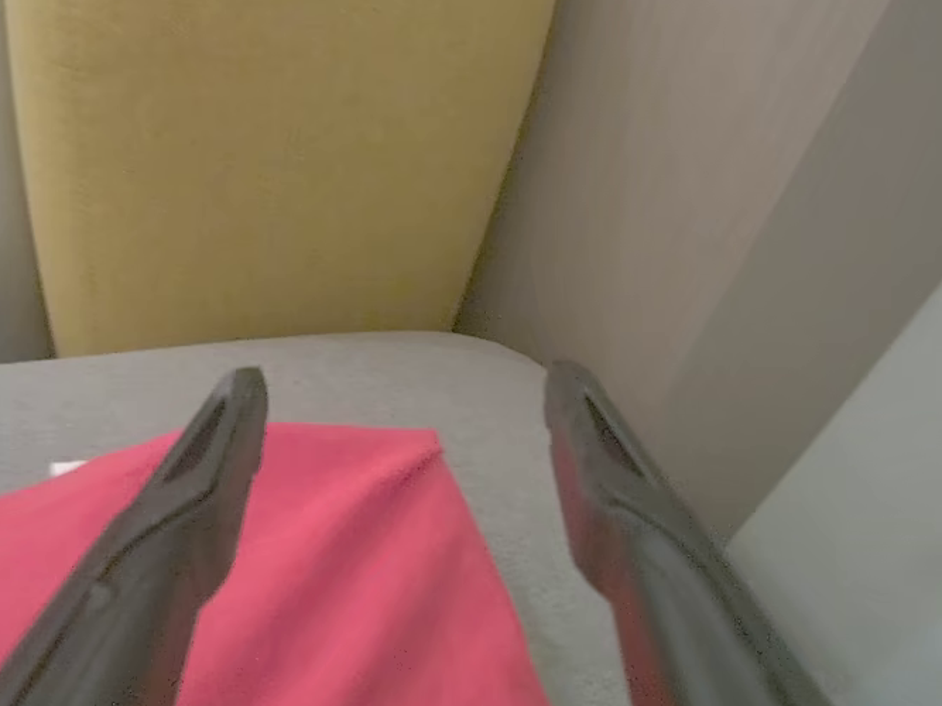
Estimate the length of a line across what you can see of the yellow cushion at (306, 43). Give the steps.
Actual span ≈ 30.9 cm
Opposite edges: (9, 63), (551, 27)
Span in pixels = √((551 − 9)² + (63 − 27)²) = 543 px
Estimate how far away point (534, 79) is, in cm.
43.5
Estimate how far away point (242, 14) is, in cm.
34.2
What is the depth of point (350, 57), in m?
0.375
